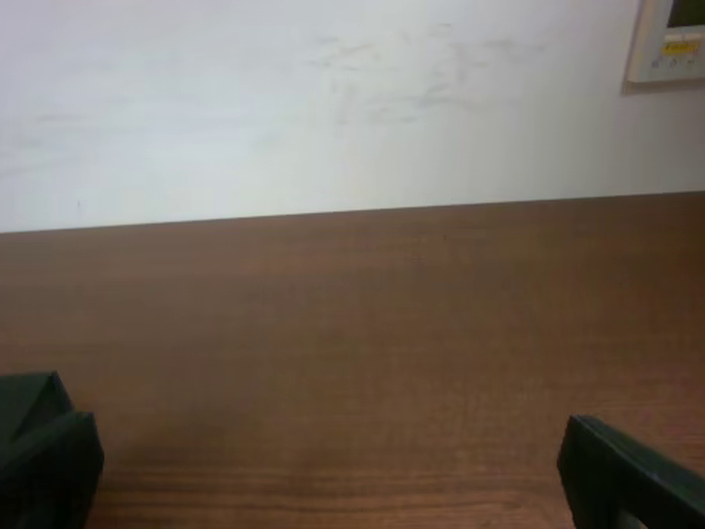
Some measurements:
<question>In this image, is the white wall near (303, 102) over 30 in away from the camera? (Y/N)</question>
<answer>N</answer>
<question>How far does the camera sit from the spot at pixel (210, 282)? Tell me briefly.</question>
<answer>Roughly 19.2 in from the viewpoint.</answer>
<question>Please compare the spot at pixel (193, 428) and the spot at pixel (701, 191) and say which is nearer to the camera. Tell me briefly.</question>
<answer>The spot at pixel (193, 428), it seems.</answer>
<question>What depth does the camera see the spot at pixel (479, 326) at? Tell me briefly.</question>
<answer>Close to 15.9 in.</answer>
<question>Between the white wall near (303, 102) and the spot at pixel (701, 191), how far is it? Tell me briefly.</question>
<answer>Around 20.5 in.</answer>
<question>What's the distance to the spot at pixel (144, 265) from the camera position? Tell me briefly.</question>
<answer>Depth: 20.7 in.</answer>
